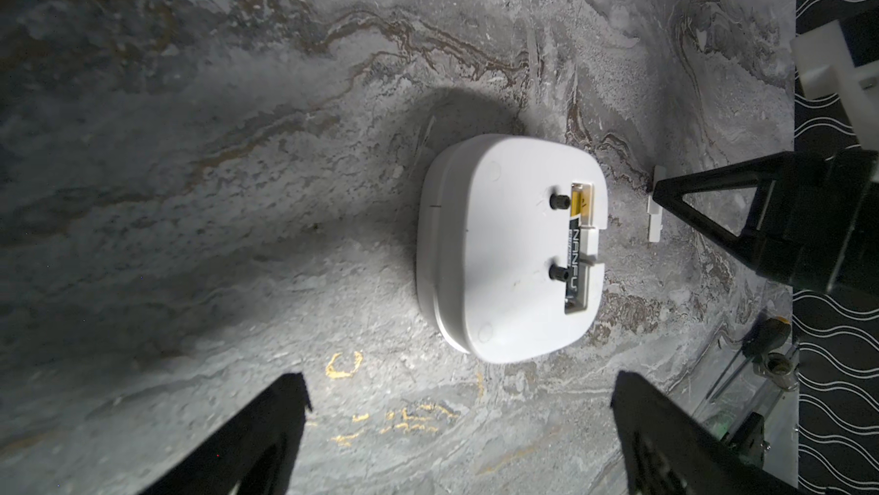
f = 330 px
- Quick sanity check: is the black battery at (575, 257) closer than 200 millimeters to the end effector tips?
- Yes.
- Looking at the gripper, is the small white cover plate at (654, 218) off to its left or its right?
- The answer is right.
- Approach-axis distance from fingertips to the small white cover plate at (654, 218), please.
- Around 17.0 centimeters forward.
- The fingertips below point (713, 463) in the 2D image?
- No.
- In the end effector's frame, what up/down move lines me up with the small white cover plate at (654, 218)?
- It's 3.7 centimeters down in the gripper's frame.
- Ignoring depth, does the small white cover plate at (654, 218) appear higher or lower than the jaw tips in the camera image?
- In the camera image, the small white cover plate at (654, 218) appears higher than the jaw tips.
